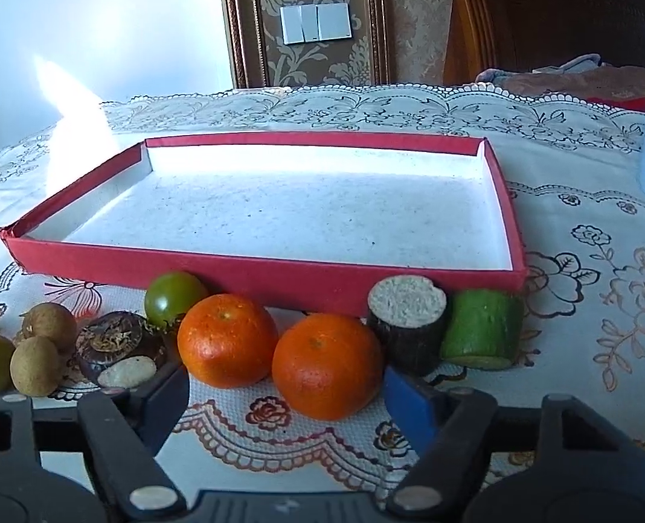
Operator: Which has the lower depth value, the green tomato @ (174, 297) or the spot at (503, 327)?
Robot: the spot at (503, 327)
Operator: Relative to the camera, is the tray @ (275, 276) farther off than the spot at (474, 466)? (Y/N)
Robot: Y
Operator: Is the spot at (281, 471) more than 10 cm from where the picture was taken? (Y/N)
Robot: Y
